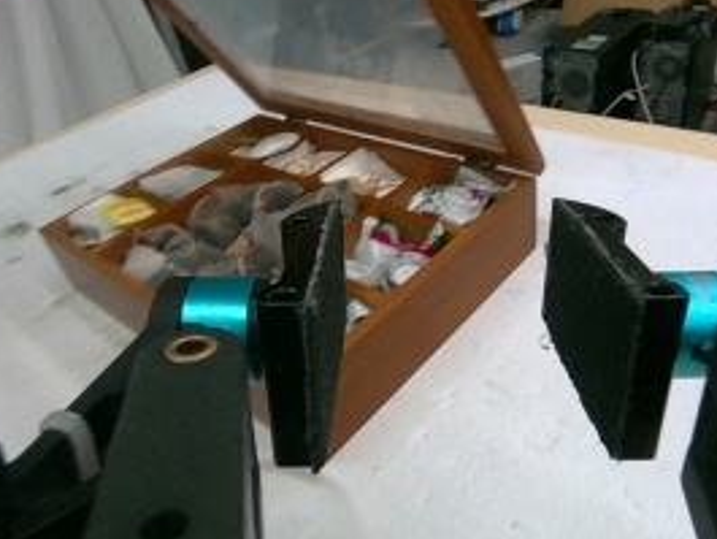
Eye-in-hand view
how far between pixel (71, 228) and pixel (618, 377)
(in centimeters) Answer: 39.6 cm
i need the depth for pixel (618, 377)
(in centimeters) Answer: 8.4 cm
Estimate how far from the lens pixel (423, 499) is. (in centimeters) Answer: 24.8 cm
Tell me if pixel (271, 521) is beyond 60 cm from the camera. Answer: no
